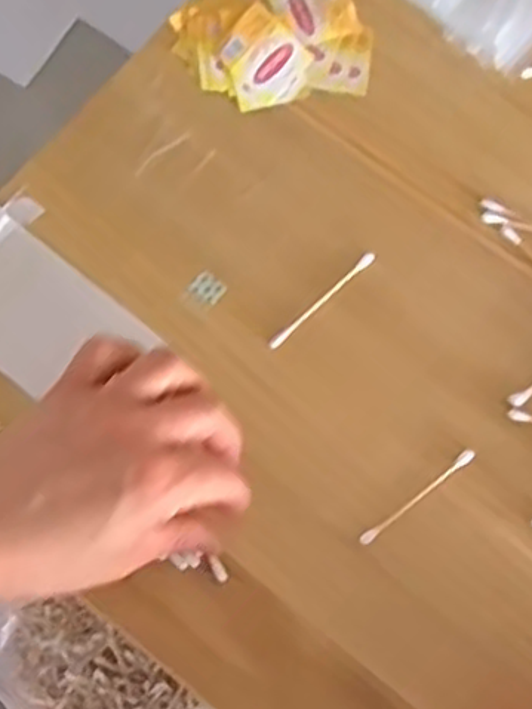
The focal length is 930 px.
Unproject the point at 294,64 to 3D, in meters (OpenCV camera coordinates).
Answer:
(0.014, -0.153, 0.516)

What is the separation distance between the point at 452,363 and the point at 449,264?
0.05 m

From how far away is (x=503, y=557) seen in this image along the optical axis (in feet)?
1.45

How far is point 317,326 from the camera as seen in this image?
1.549ft

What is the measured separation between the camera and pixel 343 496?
445 millimetres

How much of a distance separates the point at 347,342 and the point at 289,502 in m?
0.09

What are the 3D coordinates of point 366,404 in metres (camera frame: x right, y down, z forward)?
(0.050, 0.026, 0.461)

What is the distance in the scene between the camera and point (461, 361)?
0.47 m

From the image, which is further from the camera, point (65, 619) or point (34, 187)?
point (65, 619)

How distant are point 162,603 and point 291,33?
0.31m

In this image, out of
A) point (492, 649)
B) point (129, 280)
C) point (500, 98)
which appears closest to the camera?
point (492, 649)

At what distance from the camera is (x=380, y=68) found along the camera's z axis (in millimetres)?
525

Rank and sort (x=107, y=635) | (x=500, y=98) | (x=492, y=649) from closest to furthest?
(x=492, y=649), (x=500, y=98), (x=107, y=635)

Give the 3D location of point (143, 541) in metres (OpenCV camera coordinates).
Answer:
(-0.049, 0.074, 0.361)

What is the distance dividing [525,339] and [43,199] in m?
0.26

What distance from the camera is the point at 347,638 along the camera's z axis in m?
0.42

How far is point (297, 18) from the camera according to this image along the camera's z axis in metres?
0.52

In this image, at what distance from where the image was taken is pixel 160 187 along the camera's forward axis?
19.47 inches

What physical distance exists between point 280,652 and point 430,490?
10.8cm

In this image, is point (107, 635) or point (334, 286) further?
point (107, 635)

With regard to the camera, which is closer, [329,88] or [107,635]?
[329,88]

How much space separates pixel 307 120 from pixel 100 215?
122 mm

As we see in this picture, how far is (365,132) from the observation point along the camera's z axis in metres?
0.51
